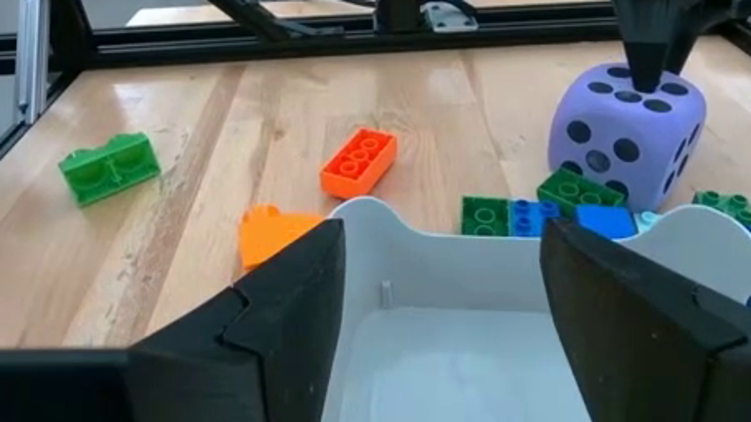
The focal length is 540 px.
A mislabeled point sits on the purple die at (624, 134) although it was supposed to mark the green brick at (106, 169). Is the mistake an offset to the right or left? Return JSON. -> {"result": "right"}
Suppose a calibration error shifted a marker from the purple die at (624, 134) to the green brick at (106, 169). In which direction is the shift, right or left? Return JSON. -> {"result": "left"}
